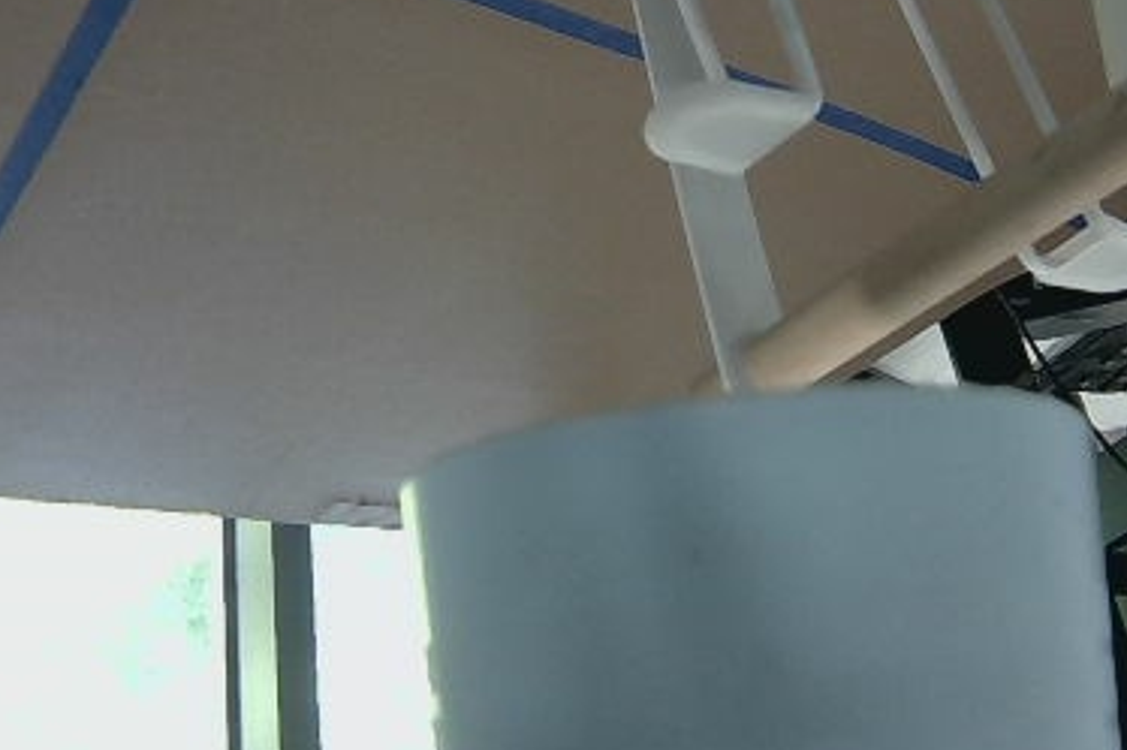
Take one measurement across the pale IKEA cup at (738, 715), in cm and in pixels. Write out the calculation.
True size ≈ 6.3 cm
Endpoints: (439, 737), (1112, 689)
Apparent size = sqrt((1112 - 439)^2 + (737 - 689)^2) = 675 px
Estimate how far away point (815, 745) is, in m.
0.111
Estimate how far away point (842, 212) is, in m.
0.557
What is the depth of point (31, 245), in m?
0.481
